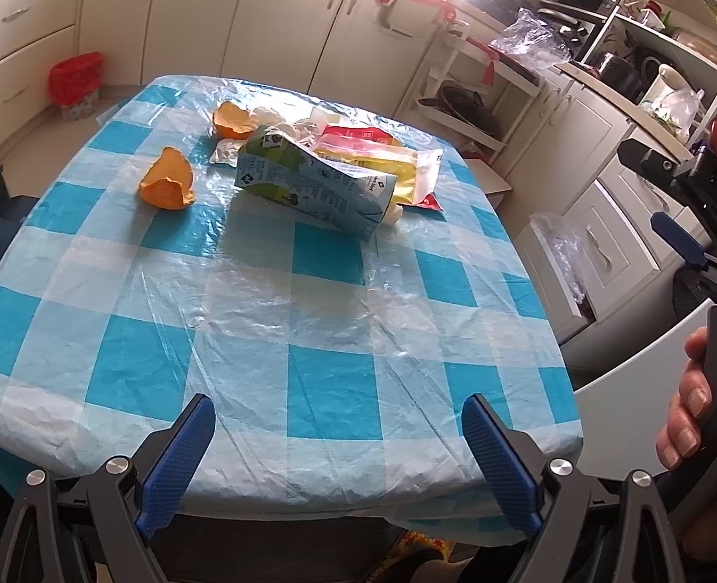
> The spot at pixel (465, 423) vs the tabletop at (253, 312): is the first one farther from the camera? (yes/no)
No
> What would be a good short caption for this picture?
Kitchen table awaiting a tidy-up
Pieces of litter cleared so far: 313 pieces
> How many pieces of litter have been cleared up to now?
So far, 313 pieces of litter have been cleared.
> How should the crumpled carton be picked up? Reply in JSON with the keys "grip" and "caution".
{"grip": "close gently across its narrow sides", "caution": "avoid squeezing hard, as it may still hold some liquid"}
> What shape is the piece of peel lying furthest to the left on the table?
It is curved like a small, ragged-edged cup.
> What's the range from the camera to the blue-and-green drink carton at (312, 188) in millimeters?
247 mm
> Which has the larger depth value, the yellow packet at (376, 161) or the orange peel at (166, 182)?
The yellow packet
